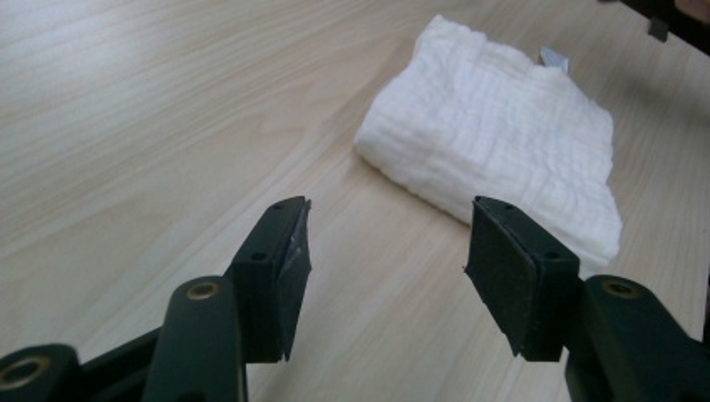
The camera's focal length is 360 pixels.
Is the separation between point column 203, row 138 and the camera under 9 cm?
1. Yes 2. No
2.
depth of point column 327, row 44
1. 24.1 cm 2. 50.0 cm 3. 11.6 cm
1.
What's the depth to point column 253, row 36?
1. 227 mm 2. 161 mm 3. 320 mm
1.
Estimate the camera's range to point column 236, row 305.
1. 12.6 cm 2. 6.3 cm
2.
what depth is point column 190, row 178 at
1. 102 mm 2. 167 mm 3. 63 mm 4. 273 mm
2.
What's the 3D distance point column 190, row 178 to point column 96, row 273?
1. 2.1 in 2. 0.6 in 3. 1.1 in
1.
